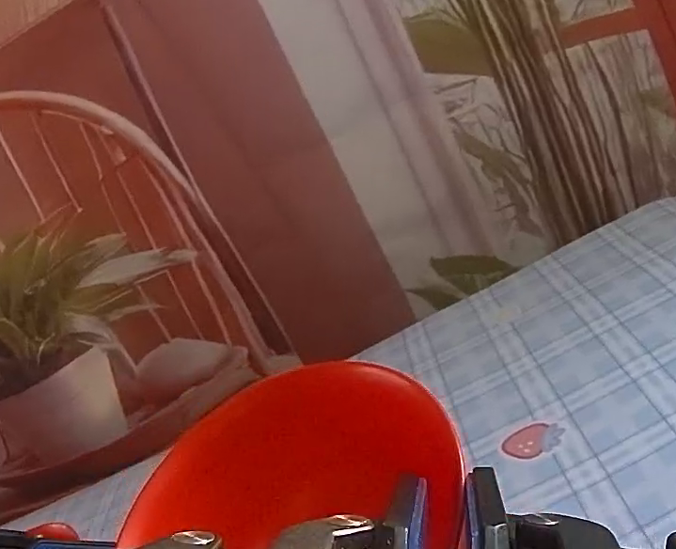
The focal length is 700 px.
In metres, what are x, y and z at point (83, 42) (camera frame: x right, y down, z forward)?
(-0.204, -0.181, 0.506)

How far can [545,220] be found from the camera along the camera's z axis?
0.589m

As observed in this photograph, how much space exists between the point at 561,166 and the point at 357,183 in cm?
17.3

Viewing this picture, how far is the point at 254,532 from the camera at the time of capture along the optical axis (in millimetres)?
201

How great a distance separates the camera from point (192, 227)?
1.873 feet

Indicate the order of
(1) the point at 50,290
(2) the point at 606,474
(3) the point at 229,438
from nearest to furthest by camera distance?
(3) the point at 229,438, (2) the point at 606,474, (1) the point at 50,290

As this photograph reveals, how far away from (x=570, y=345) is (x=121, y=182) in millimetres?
371

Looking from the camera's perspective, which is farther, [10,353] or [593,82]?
[10,353]

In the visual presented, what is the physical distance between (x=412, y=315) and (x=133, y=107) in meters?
0.296

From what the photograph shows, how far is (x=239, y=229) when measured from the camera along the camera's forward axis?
578mm

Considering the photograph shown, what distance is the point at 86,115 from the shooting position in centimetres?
52.7

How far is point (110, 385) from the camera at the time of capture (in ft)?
1.994

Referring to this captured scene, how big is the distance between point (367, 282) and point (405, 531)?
0.505m

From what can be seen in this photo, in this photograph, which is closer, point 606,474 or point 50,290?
point 606,474

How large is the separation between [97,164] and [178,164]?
68 mm

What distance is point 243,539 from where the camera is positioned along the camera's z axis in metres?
0.201

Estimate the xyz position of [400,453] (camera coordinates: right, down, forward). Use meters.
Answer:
(0.016, 0.047, 0.179)

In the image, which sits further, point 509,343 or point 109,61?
point 109,61

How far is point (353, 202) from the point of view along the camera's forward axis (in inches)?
22.72

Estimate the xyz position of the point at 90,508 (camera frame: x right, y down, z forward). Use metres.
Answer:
(-0.191, 0.170, 0.487)

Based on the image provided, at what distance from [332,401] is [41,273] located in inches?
17.91

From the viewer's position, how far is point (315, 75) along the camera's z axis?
53.6 cm

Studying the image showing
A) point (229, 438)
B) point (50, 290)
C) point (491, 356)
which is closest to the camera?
point (229, 438)
